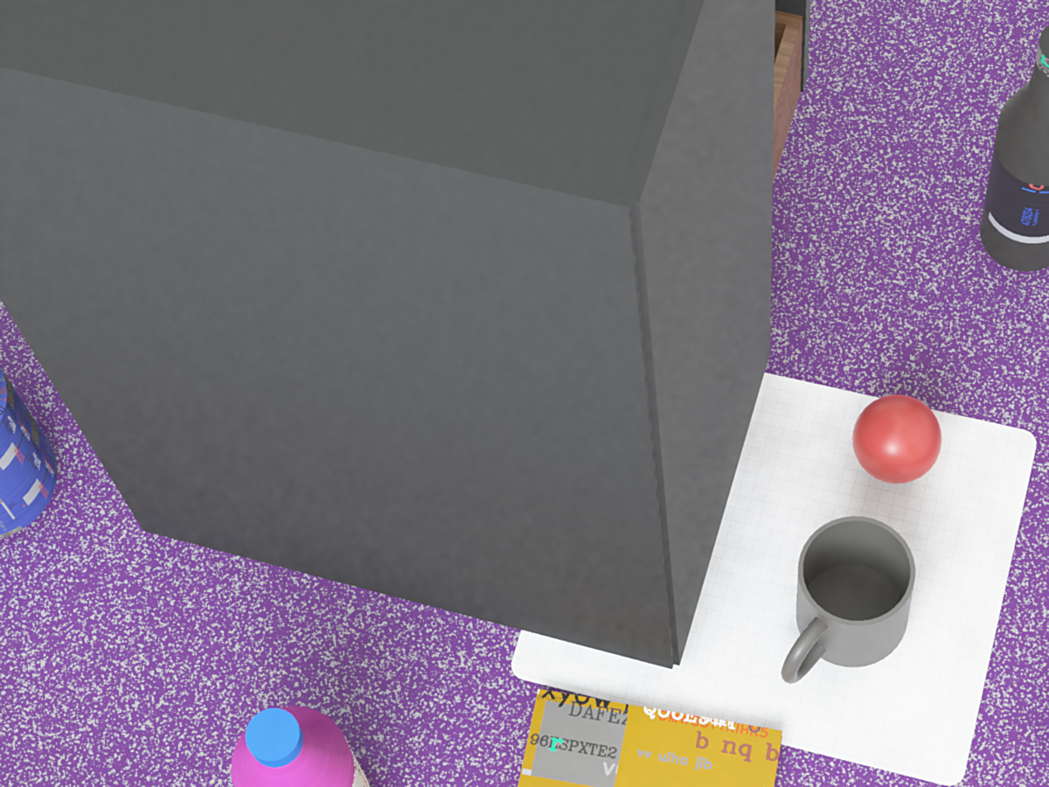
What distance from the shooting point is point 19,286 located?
4.152ft

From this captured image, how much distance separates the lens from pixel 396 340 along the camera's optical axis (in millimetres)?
1181

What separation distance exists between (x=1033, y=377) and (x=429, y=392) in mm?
522

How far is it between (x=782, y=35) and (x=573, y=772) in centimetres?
46.7

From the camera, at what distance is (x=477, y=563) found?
1449mm

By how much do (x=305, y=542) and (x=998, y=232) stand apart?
0.49 metres

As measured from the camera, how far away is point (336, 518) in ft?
4.76

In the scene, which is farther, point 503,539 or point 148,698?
point 148,698

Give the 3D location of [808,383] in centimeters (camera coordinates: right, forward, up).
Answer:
(18.6, 159.7, 0.7)

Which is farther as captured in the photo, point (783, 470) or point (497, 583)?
point (783, 470)

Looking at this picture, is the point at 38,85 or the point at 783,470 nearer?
the point at 38,85

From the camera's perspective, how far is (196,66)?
1033 millimetres

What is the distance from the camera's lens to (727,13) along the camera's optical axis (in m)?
1.09

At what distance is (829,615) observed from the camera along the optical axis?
1.45 meters

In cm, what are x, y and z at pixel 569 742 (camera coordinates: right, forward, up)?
(2.8, 149.6, -21.5)

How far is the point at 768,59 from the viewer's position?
1263mm

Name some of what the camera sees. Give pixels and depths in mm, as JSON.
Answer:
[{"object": "bottle", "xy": [295, 752], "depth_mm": 1329}, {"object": "ball", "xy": [897, 439], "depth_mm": 1516}]

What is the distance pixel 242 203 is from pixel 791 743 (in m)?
0.58
